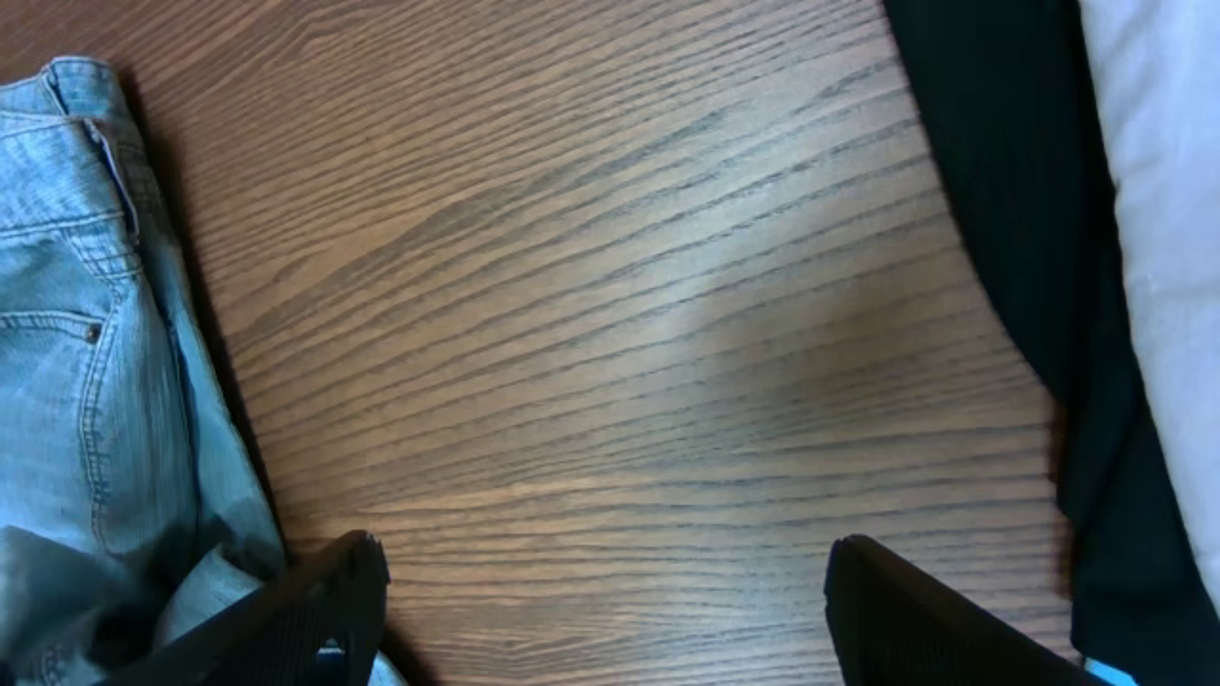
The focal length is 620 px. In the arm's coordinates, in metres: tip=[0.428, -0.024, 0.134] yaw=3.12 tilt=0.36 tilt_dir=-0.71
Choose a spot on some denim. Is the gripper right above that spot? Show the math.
Denim: pixel (138, 524)
Going straight down, the gripper lands at: (714, 362)
Offset right in the picture ~ -0.264 m
Offset up in the picture ~ -0.094 m
Picture right, in the arm's axes = (cos(yaw), sin(yaw)) = (cos(3.12), sin(3.12)) = (-1.000, 0.022)
Picture up, in the arm's axes = (-sin(yaw), cos(yaw)) = (-0.022, -1.000)
Move = offset right * picture right + offset up * picture up = -0.264 * (-1.000, 0.022) + (-0.094) * (-0.022, -1.000) = (0.266, 0.088) m
New position = tip + move = (0.428, -0.024) + (0.266, 0.088) = (0.694, 0.064) m
Length of the move = sqrt(0.266**2 + 0.088**2) = 0.280 m
Lined up (within 0.02 m)? 0.280 >= 0.02, so no
